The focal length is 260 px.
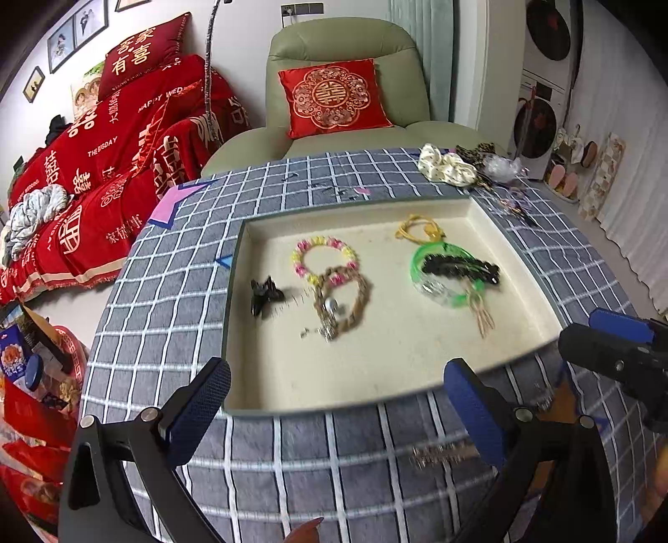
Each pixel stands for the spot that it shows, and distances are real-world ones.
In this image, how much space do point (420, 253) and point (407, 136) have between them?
0.771m

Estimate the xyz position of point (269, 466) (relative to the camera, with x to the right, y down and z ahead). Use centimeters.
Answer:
(-4.8, 12.7, 14.5)

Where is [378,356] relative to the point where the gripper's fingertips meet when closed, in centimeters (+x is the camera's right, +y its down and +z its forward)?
(3.3, 2.1, 6.6)

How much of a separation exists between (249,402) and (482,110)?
1.360 m

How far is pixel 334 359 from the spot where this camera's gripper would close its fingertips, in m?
0.070

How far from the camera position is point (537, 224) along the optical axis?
1.018 ft

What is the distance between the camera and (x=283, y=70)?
0.836 m

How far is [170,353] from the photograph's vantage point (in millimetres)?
205

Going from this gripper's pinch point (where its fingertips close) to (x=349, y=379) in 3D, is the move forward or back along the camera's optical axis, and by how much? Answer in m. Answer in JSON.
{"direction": "forward", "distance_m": 0.056}

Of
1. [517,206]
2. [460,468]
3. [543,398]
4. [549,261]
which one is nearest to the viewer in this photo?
[460,468]

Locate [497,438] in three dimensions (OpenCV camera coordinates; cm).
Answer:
(4.9, 4.7, 5.7)

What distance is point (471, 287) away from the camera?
0.220m

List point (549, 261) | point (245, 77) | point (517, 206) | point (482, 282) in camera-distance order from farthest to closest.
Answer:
point (245, 77)
point (517, 206)
point (549, 261)
point (482, 282)

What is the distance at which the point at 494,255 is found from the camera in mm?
262

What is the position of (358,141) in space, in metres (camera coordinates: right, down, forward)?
(0.071, -0.488, 0.775)

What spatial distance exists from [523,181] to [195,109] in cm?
116.3

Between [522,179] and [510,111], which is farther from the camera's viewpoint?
[510,111]

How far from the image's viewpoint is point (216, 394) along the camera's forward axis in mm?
91

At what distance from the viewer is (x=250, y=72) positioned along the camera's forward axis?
1.091 metres

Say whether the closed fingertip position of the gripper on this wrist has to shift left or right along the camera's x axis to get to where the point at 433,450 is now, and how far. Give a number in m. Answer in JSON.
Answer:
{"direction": "right", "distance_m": 0.069}

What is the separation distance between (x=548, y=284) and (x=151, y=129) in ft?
4.075

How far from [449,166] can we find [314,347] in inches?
13.27

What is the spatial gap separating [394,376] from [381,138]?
0.846 metres

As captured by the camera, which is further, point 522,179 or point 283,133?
point 283,133

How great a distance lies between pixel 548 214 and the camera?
0.328 metres

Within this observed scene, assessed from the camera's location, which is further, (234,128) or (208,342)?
(234,128)

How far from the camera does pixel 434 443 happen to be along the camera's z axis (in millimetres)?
150
